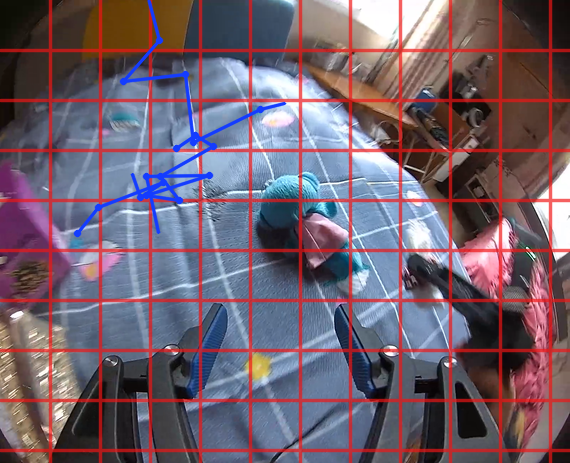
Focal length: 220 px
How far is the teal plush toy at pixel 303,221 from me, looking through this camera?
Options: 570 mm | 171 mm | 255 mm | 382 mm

255 mm

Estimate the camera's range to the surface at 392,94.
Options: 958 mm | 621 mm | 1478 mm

958 mm

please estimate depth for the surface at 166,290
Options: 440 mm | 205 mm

205 mm

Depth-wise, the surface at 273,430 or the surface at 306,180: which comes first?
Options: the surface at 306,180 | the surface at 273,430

the surface at 273,430

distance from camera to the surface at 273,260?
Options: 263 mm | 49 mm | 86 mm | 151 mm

263 mm

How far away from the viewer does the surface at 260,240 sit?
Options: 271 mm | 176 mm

271 mm

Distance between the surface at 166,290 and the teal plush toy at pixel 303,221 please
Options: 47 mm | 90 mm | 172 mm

172 mm

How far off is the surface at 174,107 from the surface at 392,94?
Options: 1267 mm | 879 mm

1267 mm

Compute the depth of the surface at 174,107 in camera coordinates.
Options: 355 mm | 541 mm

355 mm

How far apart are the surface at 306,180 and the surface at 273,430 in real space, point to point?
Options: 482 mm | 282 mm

282 mm

